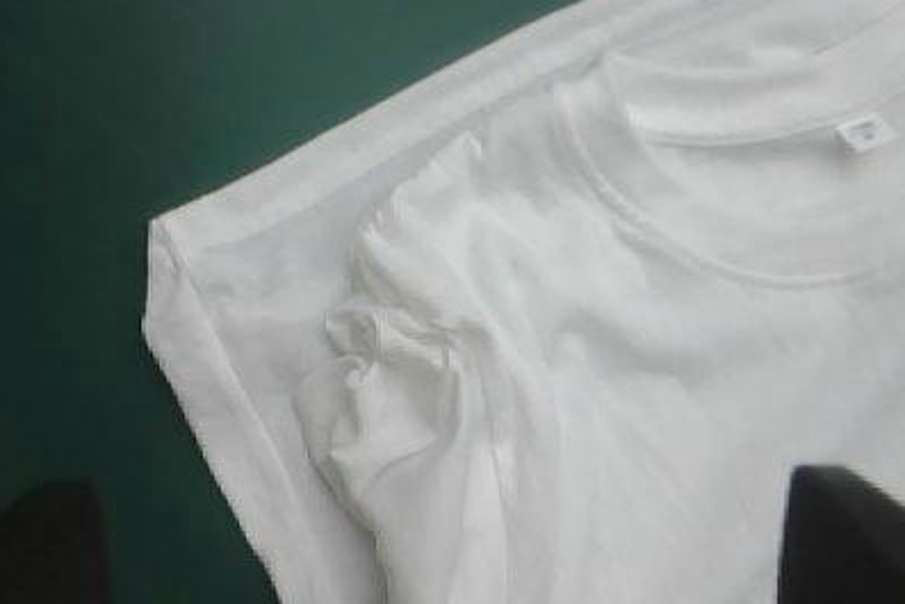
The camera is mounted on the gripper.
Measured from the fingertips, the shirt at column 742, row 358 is 27.4 cm away.
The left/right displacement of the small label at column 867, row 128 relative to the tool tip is 15.0 cm right.
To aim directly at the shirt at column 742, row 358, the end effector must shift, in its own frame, down.
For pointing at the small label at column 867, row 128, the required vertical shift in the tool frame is down.
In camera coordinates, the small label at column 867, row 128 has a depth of 39.1 cm.
